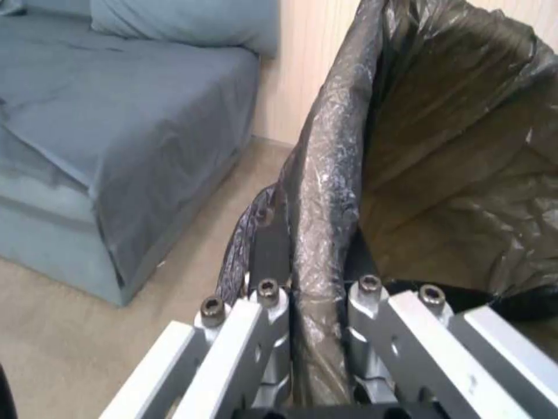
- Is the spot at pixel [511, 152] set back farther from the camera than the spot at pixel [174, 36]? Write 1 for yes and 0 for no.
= 0
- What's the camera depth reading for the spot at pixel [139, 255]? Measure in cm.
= 52.7
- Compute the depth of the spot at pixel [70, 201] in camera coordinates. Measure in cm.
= 40.9
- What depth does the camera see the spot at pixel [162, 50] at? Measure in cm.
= 83.9
